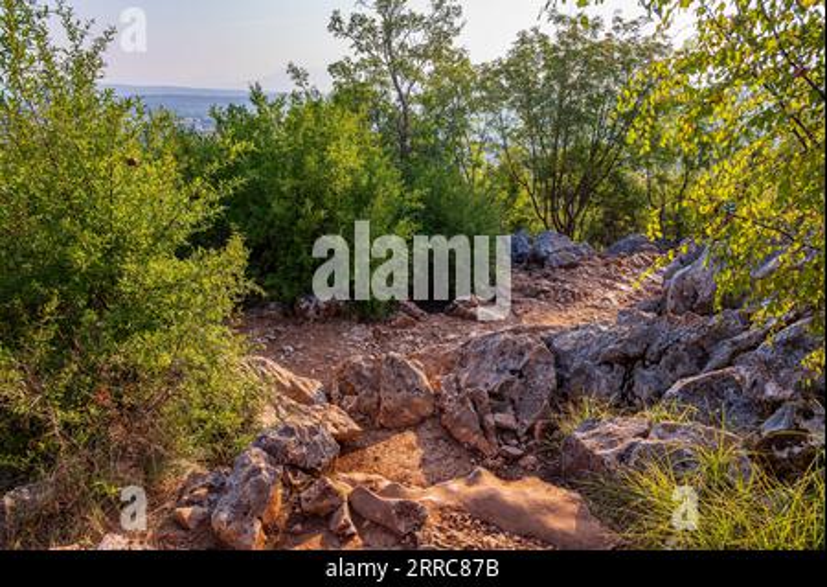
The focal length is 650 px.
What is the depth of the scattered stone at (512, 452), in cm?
486.7
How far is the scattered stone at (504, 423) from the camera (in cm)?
515.2
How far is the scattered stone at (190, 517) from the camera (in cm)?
358.8
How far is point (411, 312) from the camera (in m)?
8.781
